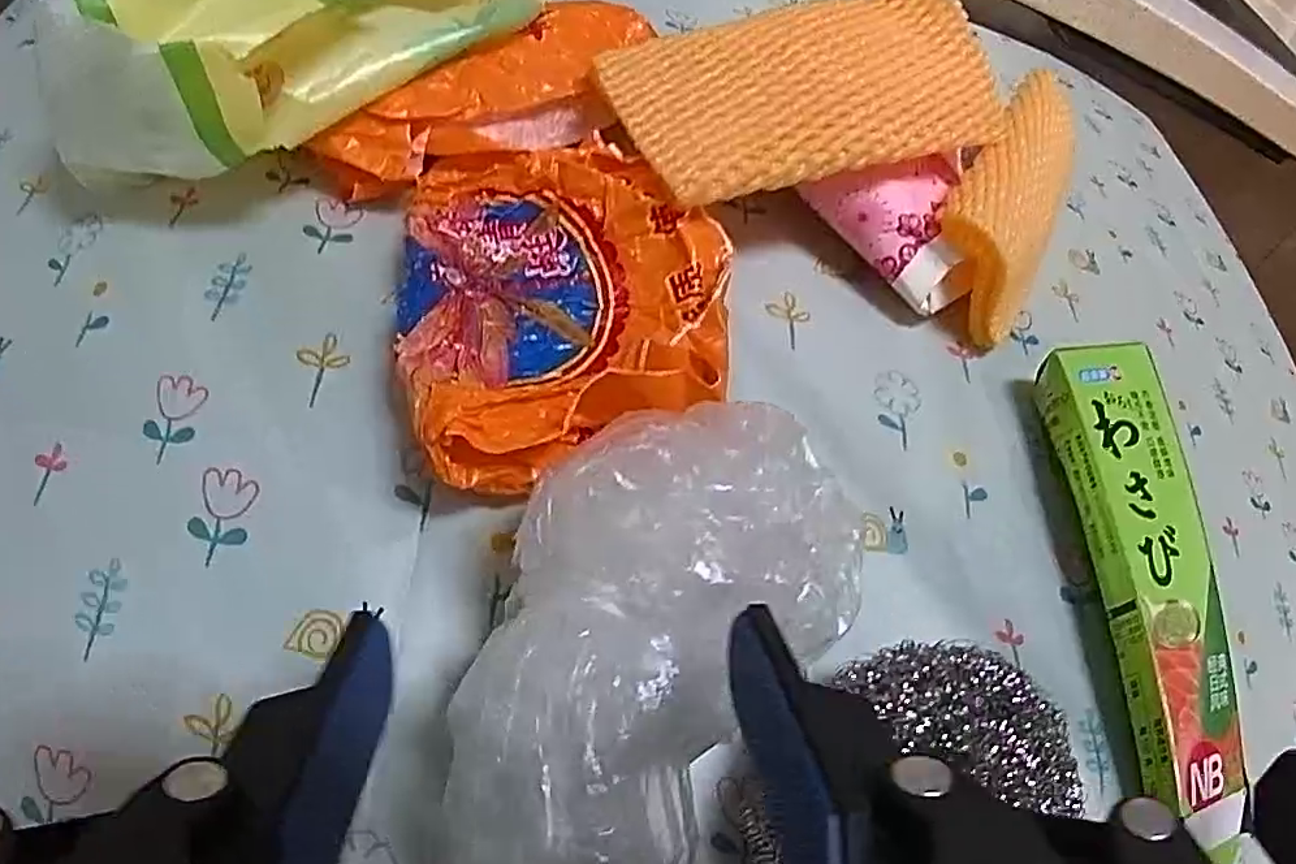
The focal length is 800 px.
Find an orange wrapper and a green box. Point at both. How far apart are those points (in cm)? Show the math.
Orange wrapper: at (557, 299), depth ≈ 20.9 cm
Green box: at (1107, 418), depth ≈ 20.2 cm
Difference in the image plane ≈ 17.0 cm
Depth difference = 20.9 - 20.2 = 0.7 cm
Straight-line distance = √(difference in the image plane² + depth difference²) = √(17.0² + 0.7²) = 17.0 cm
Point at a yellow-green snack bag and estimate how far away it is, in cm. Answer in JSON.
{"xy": [268, 35], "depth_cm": 17.8}
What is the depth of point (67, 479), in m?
0.174
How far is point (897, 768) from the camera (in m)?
0.076
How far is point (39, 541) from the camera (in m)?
0.163
